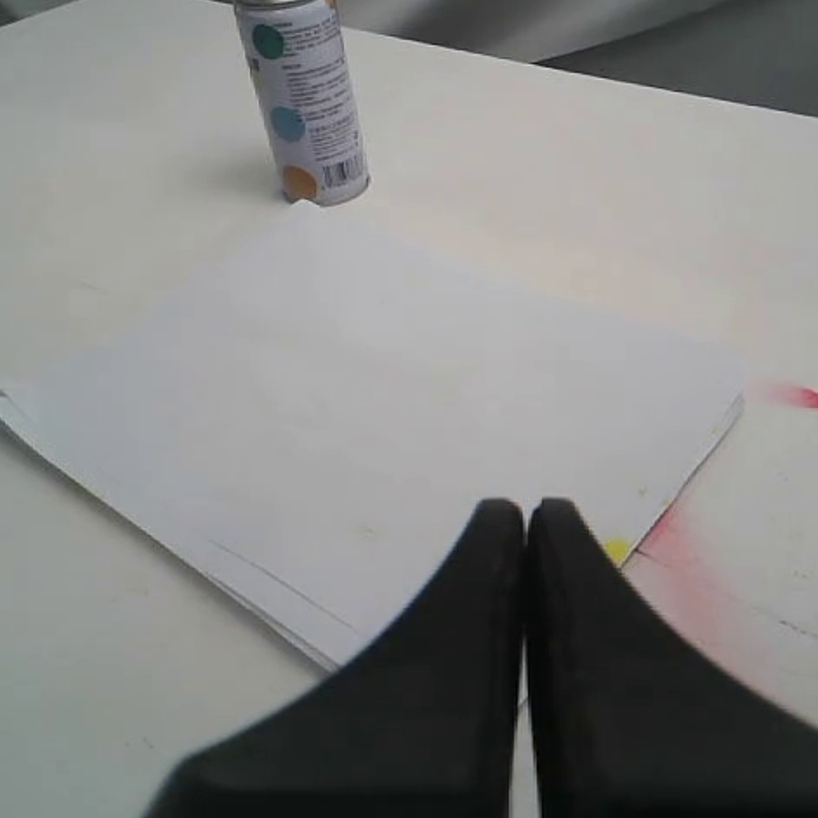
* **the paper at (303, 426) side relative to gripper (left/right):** Left
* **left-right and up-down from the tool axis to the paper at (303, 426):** Left by 0.097 m / down by 0.093 m
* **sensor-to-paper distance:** 0.403 m
